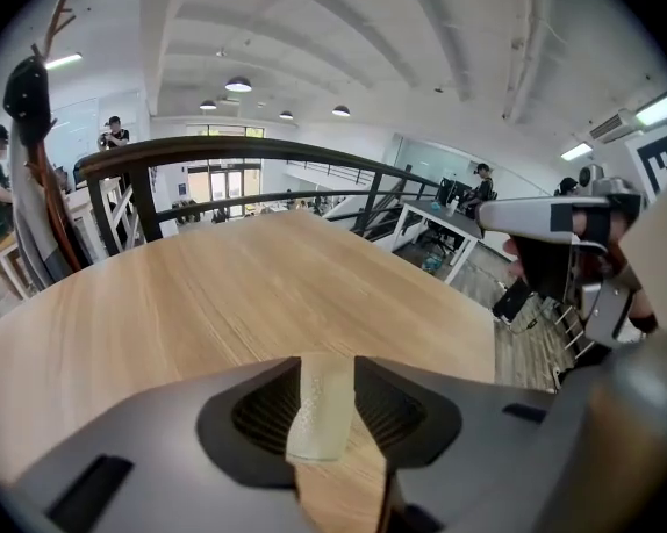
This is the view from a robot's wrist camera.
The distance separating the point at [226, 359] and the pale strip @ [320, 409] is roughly 0.138 metres.
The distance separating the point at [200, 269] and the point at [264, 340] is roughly 0.223 metres.
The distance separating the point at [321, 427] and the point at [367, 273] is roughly 0.343 metres.
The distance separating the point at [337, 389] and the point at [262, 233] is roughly 0.447 metres.
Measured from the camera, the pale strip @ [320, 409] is 0.172 metres away.
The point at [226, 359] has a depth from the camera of 0.194 metres.
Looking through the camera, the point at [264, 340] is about 0.233 metres away.
